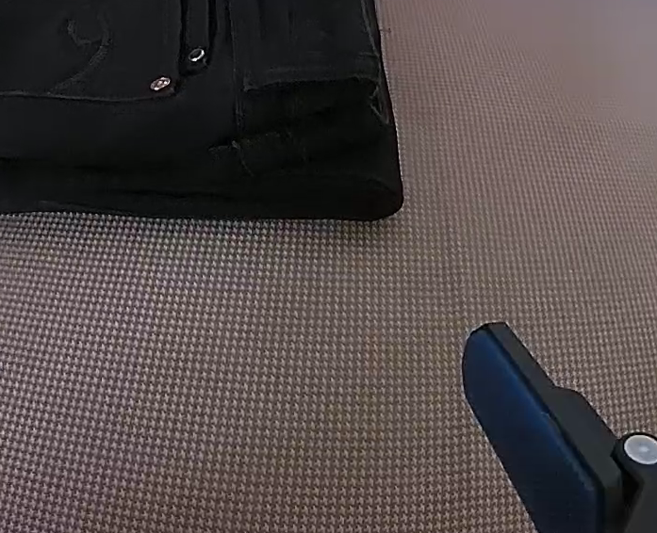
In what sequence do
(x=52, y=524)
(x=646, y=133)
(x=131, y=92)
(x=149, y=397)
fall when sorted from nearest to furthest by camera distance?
(x=52, y=524) < (x=149, y=397) < (x=131, y=92) < (x=646, y=133)

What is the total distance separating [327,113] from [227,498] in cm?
15.4

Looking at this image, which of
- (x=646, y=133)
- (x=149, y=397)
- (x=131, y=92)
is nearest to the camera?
(x=149, y=397)

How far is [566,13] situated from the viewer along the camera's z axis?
35.9 centimetres

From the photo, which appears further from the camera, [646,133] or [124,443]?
[646,133]

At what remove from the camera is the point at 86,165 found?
223 mm

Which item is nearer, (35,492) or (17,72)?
(35,492)

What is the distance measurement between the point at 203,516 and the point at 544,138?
0.242m

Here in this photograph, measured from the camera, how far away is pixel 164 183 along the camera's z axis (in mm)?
231

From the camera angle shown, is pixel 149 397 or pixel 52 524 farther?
pixel 149 397

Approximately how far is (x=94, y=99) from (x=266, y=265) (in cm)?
10.6

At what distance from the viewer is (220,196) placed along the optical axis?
0.786ft

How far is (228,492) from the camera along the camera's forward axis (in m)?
0.189

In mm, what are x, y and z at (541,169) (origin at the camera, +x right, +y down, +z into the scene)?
(110, -45, 281)

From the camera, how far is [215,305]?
226mm

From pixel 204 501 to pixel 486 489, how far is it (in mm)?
99

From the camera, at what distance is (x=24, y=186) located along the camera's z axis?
0.733ft

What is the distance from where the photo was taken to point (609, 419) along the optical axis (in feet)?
0.698

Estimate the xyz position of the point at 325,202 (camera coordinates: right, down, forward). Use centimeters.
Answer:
(-0.1, -2.7, 24.6)

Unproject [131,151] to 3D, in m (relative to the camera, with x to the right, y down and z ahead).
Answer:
(-0.080, -0.046, 0.223)

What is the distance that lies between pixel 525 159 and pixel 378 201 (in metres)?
0.091

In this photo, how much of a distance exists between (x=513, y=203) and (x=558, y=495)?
0.663 ft

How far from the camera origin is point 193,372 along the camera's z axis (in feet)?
0.691
